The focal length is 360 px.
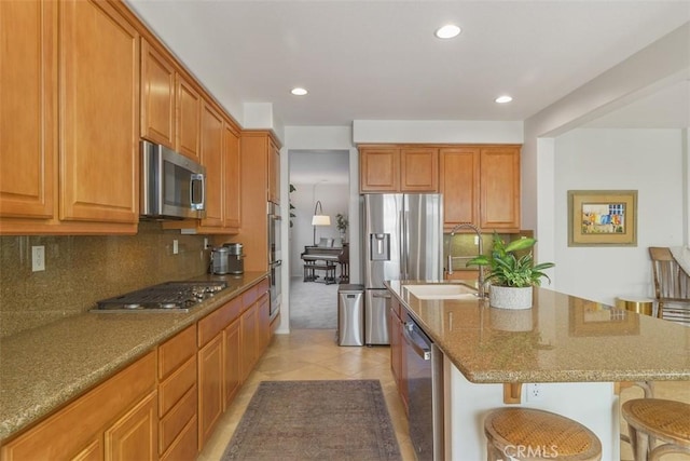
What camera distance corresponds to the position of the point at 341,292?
13.5ft

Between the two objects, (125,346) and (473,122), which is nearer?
(125,346)

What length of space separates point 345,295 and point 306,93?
2.20m

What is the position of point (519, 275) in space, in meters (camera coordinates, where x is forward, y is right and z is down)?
(1.80, 0.88, 0.23)

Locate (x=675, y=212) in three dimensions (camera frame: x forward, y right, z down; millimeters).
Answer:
(4484, 4169, -231)

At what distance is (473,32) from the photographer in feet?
7.79

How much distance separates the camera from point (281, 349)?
3.94 m

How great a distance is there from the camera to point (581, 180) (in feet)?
14.8

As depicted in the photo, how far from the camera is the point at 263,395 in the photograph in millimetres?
2814

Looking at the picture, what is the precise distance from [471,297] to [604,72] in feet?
7.66

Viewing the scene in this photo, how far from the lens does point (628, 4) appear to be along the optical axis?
2074mm

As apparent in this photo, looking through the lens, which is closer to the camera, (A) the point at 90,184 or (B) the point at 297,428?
(A) the point at 90,184

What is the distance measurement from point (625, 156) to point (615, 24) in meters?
2.91

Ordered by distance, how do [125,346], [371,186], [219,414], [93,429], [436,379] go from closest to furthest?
1. [93,429]
2. [125,346]
3. [436,379]
4. [219,414]
5. [371,186]

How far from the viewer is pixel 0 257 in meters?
1.36

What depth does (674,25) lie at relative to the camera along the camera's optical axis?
2.28 metres

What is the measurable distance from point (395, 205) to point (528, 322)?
255cm

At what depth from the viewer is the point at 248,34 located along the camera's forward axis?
7.83ft

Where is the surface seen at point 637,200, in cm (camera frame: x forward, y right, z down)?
(448, 369, -38)

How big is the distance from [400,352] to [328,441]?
0.71 metres

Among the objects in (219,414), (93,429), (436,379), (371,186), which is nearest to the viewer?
(93,429)

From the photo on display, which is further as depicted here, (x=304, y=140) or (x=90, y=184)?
(x=304, y=140)

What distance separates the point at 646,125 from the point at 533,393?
4.61 m
